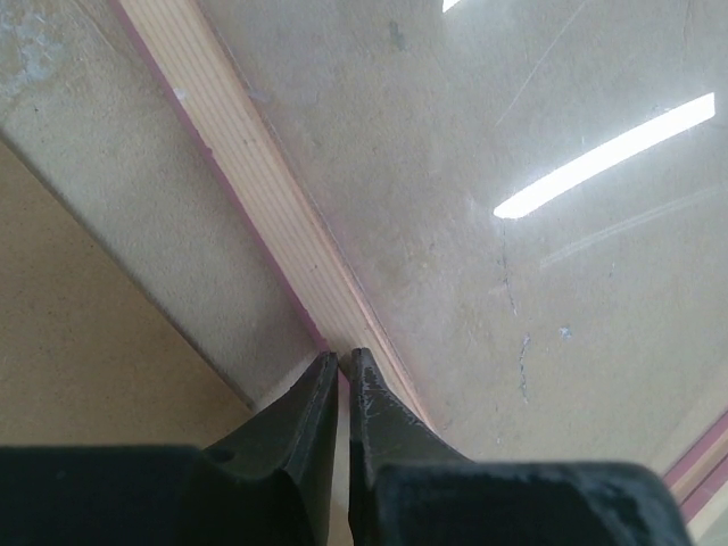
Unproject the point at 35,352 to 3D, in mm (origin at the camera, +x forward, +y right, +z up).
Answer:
(131, -88, -21)

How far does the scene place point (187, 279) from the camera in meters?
0.146

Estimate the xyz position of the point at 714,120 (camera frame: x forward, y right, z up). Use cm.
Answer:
(23.0, 16.8, 7.3)

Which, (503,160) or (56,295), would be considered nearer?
(56,295)

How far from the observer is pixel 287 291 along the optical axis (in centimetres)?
15.8

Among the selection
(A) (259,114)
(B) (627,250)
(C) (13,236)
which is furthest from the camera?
(B) (627,250)

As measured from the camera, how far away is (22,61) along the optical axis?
0.409 ft

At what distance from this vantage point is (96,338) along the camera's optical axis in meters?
0.136

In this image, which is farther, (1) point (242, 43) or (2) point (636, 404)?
(2) point (636, 404)

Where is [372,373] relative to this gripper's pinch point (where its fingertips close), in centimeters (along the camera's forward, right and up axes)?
(-2.9, 0.8, 0.2)

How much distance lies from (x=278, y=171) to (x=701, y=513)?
0.883ft

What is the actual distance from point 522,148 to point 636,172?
0.065 meters

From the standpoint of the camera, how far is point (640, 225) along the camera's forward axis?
0.719 feet

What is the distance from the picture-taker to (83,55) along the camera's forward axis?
130 mm

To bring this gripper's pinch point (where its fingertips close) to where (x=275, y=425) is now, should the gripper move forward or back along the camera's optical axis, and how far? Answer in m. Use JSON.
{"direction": "back", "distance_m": 0.061}

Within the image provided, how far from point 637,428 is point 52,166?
0.863ft

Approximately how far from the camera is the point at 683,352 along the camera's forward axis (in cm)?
24.2

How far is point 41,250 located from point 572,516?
0.462 feet

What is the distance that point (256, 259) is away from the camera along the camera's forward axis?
0.153 meters

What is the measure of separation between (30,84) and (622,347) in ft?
0.798

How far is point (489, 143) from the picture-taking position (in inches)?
7.19

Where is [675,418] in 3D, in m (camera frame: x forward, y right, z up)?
(0.246, 0.160, -0.074)

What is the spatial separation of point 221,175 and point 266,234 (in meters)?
0.023

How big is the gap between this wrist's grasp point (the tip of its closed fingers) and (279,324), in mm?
26

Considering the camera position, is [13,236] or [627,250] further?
[627,250]

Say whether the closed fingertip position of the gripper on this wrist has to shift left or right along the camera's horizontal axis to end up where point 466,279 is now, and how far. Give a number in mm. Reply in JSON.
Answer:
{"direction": "right", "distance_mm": 45}

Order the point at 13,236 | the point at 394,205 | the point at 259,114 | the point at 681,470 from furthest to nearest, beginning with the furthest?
the point at 681,470 → the point at 394,205 → the point at 259,114 → the point at 13,236
